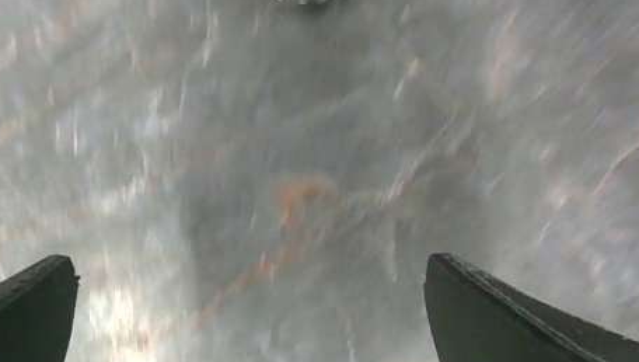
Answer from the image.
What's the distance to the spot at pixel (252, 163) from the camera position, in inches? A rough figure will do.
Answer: 8 inches
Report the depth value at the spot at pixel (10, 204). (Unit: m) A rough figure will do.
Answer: 0.20 metres
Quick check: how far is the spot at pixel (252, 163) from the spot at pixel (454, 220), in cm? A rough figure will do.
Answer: 7 centimetres
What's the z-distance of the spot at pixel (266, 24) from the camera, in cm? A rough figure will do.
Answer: 19 centimetres
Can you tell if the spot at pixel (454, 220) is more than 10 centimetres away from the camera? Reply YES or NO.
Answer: YES
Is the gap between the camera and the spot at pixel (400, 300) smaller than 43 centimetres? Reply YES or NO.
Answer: YES
